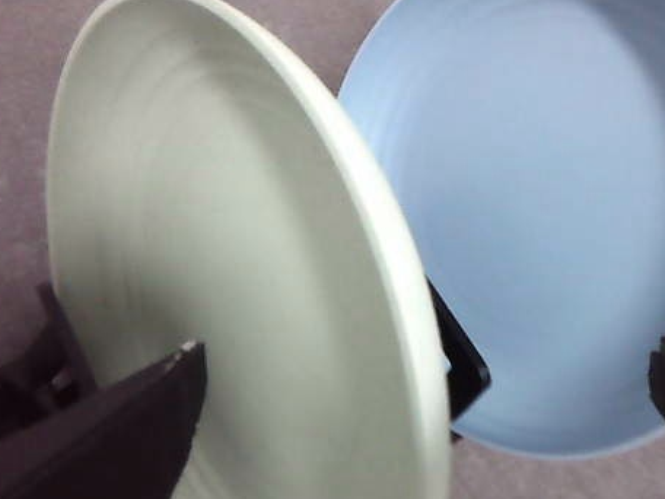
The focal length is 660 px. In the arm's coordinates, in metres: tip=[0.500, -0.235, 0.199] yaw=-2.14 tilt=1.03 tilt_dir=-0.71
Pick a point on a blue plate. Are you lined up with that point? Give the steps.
Blue plate: pixel (565, 117)
Where the gripper would land if lowered vertically: (431, 362)
Error right in the picture ≈ 0.065 m
Error up in the picture ≈ 0.134 m
Picture right, in the arm's axes = (cos(yaw), sin(yaw)) = (cos(-2.14), sin(-2.14)) = (-0.539, -0.842)
Picture up, in the arm's axes = (-sin(yaw), cos(yaw)) = (0.842, -0.539)
Move = error right · picture right + error up · picture up = 0.065 · (-0.539, -0.842) + 0.134 · (0.842, -0.539) = (0.078, -0.127) m
New position = tip + move = (0.500, -0.235) + (0.078, -0.127) = (0.578, -0.362) m
Length of the move = √(0.078² + (-0.127)²) = 0.149 m
Lined up (within 0.02 m)? 0.149 ≥ 0.02, so no
